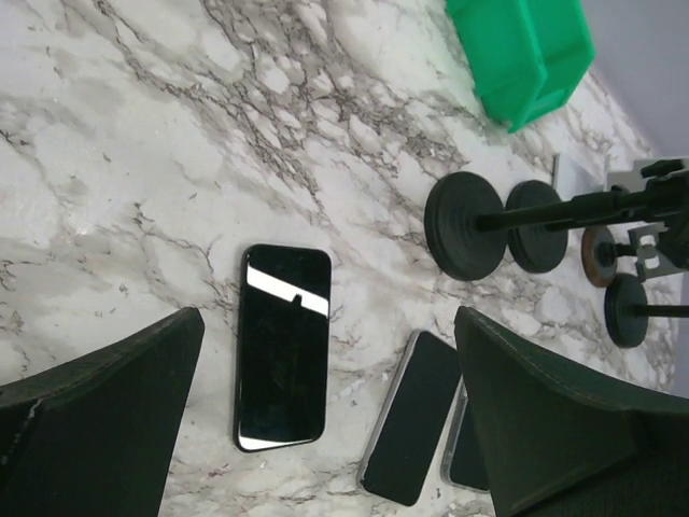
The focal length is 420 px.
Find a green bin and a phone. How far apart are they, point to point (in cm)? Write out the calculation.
Green bin: at (530, 47), depth ≈ 39.7 cm
Phone: at (281, 377), depth ≈ 30.9 cm
Offset across the image ≈ 36.4 cm
Depth offset = 39.7 - 30.9 = 8.8 cm
Straight-line distance = sqrt(offset across the image^2 + depth offset^2) = sqrt(36.4^2 + 8.8^2) = 37.4 cm
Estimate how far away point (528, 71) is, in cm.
40.8
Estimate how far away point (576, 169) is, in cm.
56.8
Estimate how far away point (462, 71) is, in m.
0.456
